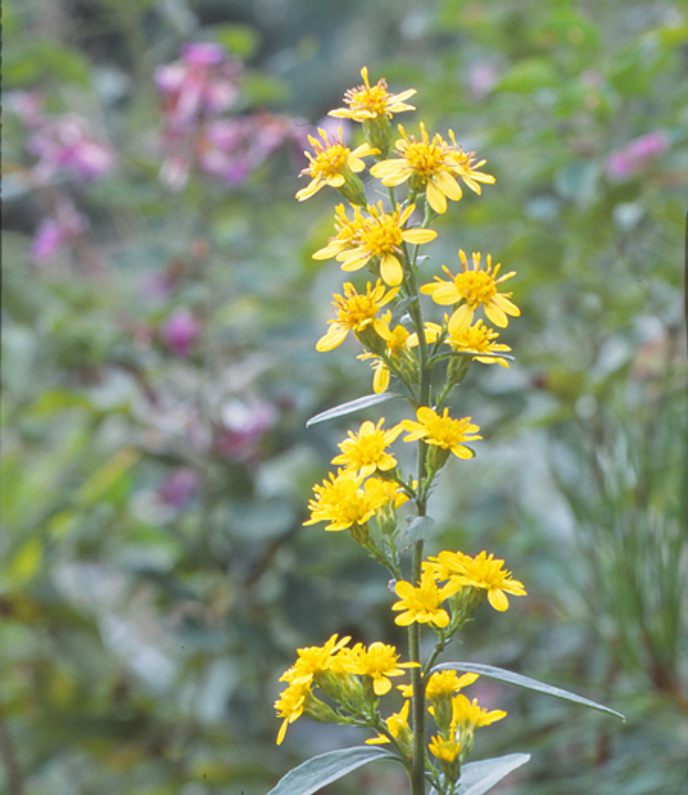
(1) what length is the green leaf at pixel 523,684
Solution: about 2.8 centimeters
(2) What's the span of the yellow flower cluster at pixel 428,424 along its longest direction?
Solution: about 10.8 centimeters
